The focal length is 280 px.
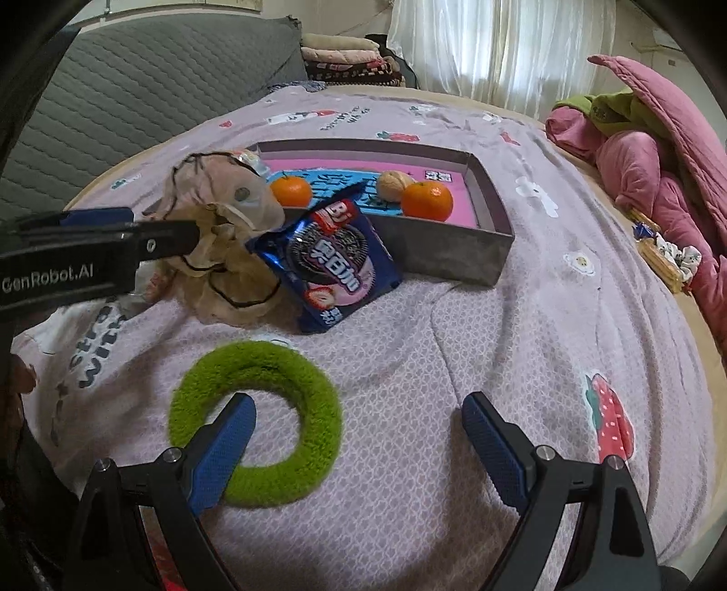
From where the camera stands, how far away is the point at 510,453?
0.229 feet

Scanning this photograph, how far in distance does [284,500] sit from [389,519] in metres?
0.041

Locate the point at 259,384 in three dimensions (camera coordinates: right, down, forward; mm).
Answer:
(-48, 32, 124)

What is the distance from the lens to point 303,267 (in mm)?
132

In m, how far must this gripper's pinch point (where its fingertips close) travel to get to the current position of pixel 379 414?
0.013

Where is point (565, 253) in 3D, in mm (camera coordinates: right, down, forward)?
(191, -61, 205)

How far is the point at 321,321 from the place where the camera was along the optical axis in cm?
14.8

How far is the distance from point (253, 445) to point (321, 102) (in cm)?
87.5

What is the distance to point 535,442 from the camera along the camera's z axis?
0.103 m

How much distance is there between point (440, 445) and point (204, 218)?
0.180 metres

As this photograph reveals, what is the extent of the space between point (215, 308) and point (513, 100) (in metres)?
2.976

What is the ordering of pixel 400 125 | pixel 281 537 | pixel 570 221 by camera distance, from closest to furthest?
pixel 281 537, pixel 570 221, pixel 400 125

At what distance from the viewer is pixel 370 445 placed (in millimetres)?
110

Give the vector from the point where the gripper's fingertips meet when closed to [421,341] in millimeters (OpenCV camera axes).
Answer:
(30, -24, 15)

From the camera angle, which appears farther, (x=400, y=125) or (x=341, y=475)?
(x=400, y=125)

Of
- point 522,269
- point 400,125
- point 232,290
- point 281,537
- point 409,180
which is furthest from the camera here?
point 400,125

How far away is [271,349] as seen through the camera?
12.3 centimetres

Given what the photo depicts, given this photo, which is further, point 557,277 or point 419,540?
point 557,277

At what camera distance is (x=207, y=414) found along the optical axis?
0.107 m

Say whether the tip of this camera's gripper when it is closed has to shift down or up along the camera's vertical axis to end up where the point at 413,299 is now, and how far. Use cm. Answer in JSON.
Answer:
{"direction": "up", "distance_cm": 4.7}

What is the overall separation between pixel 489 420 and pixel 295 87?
3.969ft

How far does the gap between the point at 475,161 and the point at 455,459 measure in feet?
1.036

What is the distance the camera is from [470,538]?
3.15 inches

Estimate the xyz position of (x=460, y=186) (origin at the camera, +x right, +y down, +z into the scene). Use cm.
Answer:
(10.9, -14.5, 26.8)

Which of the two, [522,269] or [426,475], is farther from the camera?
[522,269]

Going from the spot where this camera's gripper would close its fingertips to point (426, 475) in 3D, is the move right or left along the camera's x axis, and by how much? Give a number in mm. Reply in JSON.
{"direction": "right", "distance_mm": 26}

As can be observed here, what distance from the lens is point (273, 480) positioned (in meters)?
0.082
